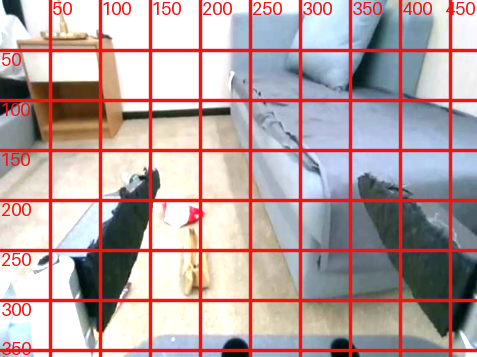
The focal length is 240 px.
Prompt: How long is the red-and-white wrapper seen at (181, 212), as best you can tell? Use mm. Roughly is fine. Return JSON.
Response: {"value_mm": 145}

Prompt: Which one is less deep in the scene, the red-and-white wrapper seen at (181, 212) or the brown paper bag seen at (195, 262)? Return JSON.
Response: {"value": "brown paper bag"}

